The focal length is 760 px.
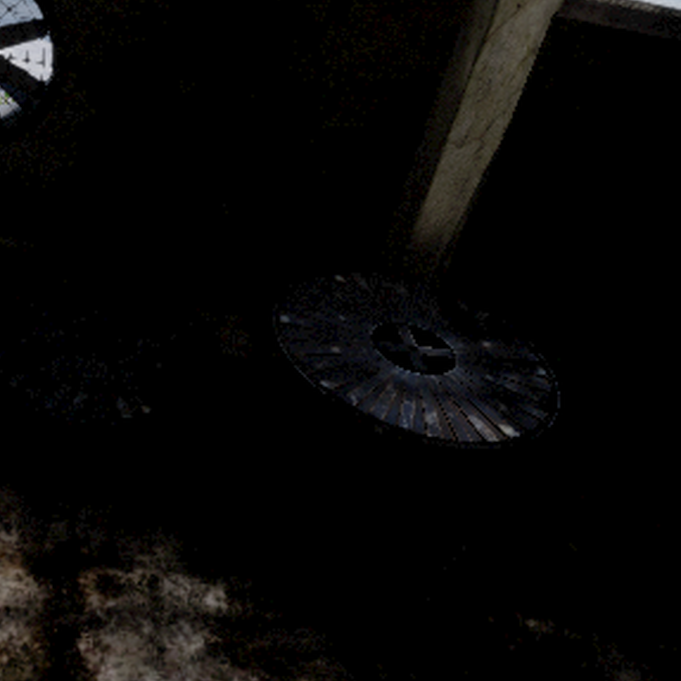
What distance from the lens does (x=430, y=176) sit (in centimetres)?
625

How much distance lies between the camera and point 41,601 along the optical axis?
500 cm

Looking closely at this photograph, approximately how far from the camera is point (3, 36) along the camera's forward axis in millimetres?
7621

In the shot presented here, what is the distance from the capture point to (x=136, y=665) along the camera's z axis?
16.0ft

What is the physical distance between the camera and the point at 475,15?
582 centimetres

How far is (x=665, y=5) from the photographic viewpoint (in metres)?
6.43

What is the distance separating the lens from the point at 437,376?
547 centimetres

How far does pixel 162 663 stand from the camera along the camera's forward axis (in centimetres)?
495
